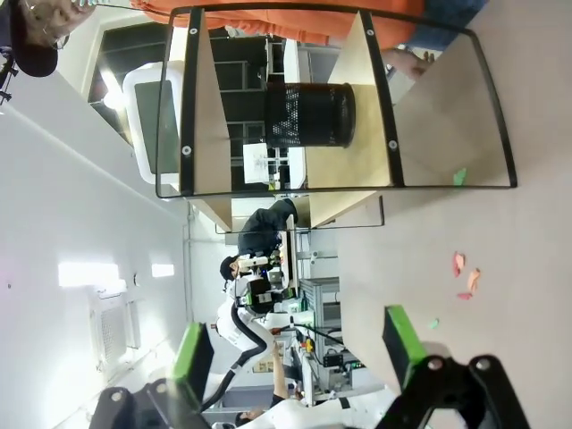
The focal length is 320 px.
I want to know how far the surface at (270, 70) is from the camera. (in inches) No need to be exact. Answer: 187 in
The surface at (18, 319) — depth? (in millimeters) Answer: 1411 mm
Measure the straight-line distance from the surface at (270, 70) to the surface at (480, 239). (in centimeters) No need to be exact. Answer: 504 cm
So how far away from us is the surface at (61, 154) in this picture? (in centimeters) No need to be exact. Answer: 199 cm
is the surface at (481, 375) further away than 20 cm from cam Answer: No
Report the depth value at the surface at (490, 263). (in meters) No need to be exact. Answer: 0.34 m
